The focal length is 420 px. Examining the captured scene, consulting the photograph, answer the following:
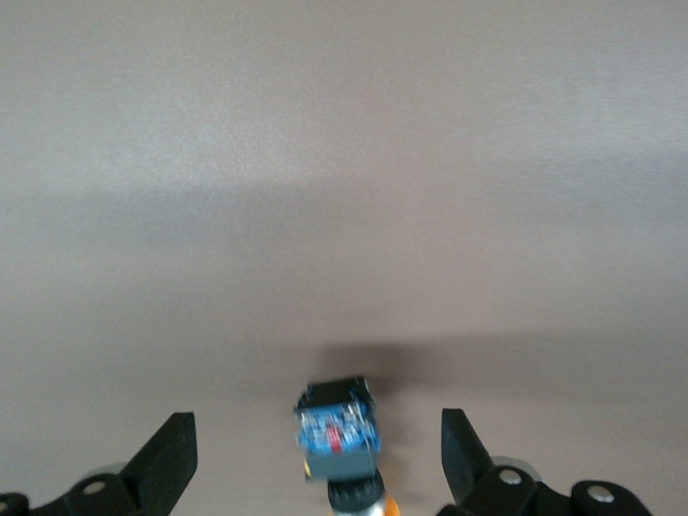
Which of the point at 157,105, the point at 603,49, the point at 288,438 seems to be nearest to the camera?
the point at 603,49

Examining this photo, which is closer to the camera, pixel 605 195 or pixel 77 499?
pixel 77 499

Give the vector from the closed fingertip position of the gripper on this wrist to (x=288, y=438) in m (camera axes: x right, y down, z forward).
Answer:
(-0.022, 0.035, 0.066)

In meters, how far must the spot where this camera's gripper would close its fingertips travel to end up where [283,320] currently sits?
0.06

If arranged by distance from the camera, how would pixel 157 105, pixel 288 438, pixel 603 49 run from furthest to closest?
pixel 288 438 → pixel 157 105 → pixel 603 49

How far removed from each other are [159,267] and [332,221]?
0.314 feet

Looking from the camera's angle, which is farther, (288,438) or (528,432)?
(288,438)

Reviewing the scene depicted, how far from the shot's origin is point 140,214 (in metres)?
0.21

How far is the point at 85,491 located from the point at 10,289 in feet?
0.62

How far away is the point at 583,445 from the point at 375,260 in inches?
5.48

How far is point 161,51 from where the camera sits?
0.19 meters

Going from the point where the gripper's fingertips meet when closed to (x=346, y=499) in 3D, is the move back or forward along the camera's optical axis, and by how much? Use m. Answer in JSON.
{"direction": "forward", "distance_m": 0.041}

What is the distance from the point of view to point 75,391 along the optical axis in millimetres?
243

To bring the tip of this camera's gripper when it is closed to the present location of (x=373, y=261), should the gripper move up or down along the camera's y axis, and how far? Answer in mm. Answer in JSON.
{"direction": "up", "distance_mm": 63}

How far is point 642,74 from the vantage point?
16.8cm

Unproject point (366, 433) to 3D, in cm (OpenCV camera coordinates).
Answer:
(0.9, 8.0, 19.5)

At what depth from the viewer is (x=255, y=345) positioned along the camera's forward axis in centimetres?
22.0

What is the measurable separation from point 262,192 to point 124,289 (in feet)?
0.31

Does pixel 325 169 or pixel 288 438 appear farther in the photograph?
pixel 288 438

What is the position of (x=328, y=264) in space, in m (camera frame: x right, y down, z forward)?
(-0.009, 0.001, 0.205)

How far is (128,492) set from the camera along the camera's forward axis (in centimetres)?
10.2

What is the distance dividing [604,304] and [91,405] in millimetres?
282

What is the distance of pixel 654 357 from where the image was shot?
192 millimetres

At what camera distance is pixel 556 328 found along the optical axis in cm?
19.6

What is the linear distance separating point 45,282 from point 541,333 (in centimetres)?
26.3

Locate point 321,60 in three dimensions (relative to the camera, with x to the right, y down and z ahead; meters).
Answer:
(-0.011, -0.090, 0.185)

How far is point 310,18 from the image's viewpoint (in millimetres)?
182
